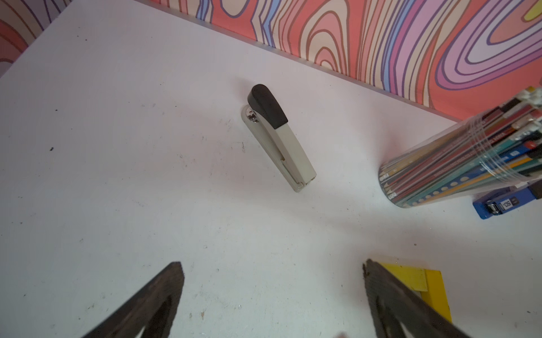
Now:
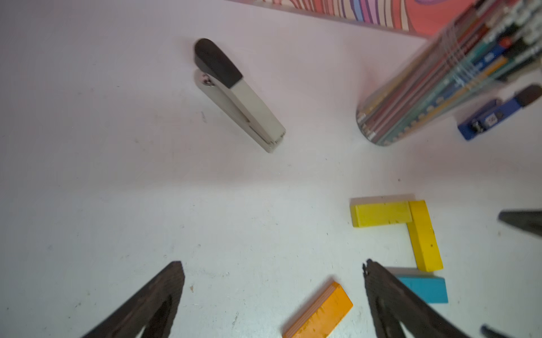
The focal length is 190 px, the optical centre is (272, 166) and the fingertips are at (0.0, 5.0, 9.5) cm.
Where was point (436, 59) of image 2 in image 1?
[464, 143]
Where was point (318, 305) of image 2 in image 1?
out of view
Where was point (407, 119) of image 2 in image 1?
[430, 188]
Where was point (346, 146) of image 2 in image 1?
[367, 200]
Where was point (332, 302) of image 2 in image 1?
out of view
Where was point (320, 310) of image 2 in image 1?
out of view
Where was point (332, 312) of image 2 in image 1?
out of view
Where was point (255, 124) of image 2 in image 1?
[290, 164]
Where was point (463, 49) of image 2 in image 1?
[491, 141]
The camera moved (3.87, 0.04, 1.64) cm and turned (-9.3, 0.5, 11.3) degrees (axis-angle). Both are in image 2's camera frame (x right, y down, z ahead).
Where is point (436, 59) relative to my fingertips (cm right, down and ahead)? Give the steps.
Match in image 1: (464, 143)
Lens distortion: small
Without the rotation = (464, 143) rotated by (9.3, -0.5, -11.3) degrees = (459, 72)
Disparity in x = 459 - 436 = 23 px
Pixels from centre = 459 - 272 = 187 px
Depth = (focal length * move right - pixels from centre * move ahead) / disparity = (190 * 3.87 - 187 * 1.64) / 23 = (735.3 - 306.68) / 23 = 428.62 / 23 = 18.6 cm
Right of the camera: about 16.2 cm
Down from the camera: about -9.8 cm
Offset = (right, down, depth) - fingertips = (16.2, -9.8, 18.6) - (0.0, 5.0, 9.5) = (16.2, -14.8, 9.1) cm
Is that point where the fingertips would close? no
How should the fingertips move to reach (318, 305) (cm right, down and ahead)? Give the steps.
Match in image 1: out of view, so can't triangulate
Depth by eye: about 22.0 cm
Right of the camera: about 5.4 cm
Down from the camera: about 15.2 cm
Offset = (right, down, depth) - fingertips = (5.4, 15.2, 22.0) - (0.0, 5.0, 9.5) = (5.4, 10.2, 12.5) cm
Is that point where the fingertips would close? no
